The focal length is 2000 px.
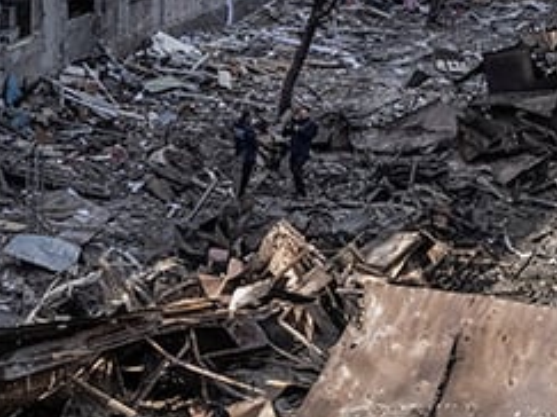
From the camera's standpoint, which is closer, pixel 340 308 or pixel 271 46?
pixel 340 308

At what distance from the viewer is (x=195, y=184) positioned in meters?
33.6

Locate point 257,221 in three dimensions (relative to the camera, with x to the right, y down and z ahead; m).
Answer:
(-0.31, 0.19, 30.22)

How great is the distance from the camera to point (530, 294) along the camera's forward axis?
27.3 meters

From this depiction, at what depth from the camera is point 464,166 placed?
34.1 m

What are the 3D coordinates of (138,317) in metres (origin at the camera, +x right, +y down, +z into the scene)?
(-1.56, 1.21, 22.29)

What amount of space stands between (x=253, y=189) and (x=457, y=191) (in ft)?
11.1

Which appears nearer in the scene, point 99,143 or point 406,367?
point 406,367

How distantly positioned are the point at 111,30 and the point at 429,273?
17487mm

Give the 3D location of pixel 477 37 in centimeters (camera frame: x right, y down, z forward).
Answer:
(480, -411, 4792)

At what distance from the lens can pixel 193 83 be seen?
41336 mm

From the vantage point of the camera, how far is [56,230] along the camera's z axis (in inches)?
1222

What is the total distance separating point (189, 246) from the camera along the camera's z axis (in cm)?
2879

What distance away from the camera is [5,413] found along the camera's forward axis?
20.7m

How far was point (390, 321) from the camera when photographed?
66.7 ft

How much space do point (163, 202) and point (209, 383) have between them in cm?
1089

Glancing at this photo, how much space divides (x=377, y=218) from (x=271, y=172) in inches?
138

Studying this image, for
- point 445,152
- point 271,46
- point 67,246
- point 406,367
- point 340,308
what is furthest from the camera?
point 271,46

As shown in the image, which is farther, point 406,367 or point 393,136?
point 393,136

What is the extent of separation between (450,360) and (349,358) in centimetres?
100

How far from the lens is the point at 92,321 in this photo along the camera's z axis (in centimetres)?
2171

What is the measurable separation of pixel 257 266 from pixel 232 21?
2291 centimetres

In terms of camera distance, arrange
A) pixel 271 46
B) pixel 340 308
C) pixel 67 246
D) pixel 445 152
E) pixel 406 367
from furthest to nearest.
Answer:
pixel 271 46 → pixel 445 152 → pixel 67 246 → pixel 340 308 → pixel 406 367
